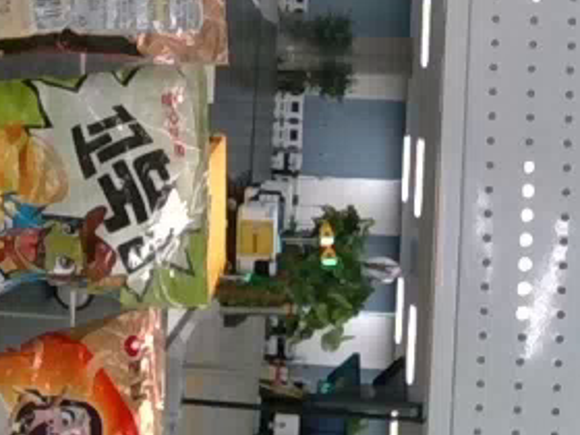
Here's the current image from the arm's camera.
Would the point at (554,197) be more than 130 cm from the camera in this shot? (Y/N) N
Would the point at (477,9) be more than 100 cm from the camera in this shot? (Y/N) N
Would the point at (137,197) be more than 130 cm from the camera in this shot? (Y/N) N
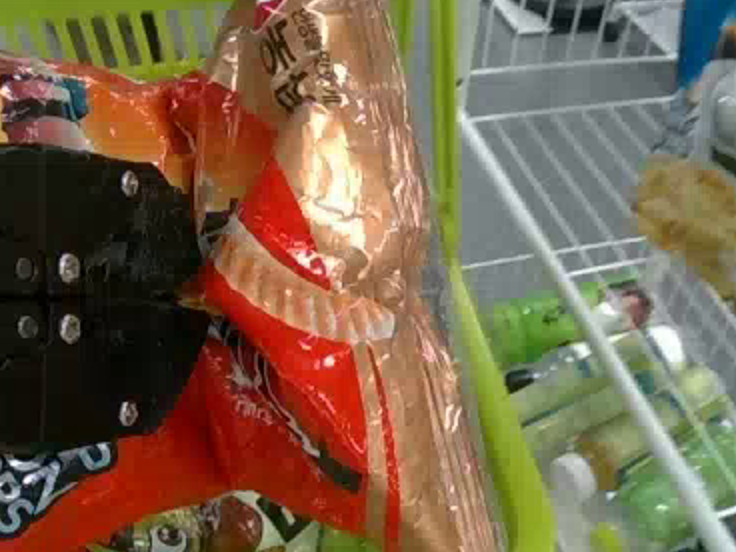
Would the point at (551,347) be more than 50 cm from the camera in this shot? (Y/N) Y
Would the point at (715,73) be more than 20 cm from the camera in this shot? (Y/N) Y
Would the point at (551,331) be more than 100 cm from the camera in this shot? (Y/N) N
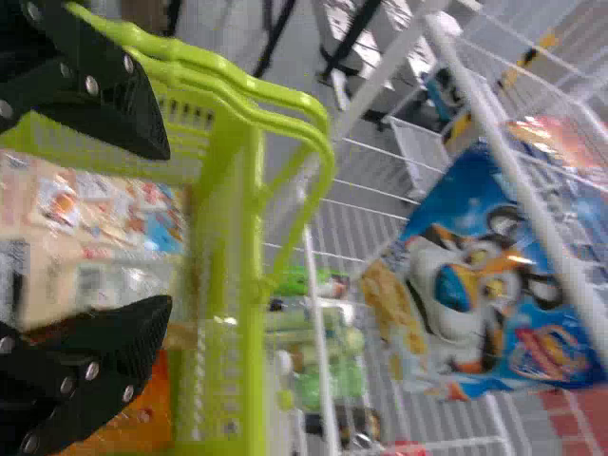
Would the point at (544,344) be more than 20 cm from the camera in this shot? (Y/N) Y
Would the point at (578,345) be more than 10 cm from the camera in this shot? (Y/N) Y
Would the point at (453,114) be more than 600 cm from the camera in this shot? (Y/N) N
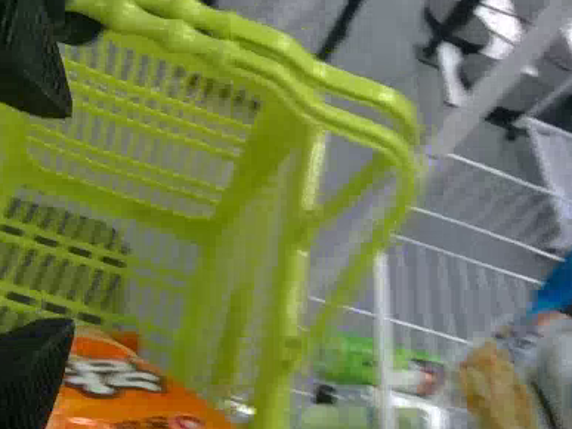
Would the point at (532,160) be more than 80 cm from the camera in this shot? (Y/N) Y
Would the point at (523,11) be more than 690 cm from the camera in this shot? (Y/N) N
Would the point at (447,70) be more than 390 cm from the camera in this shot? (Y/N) N
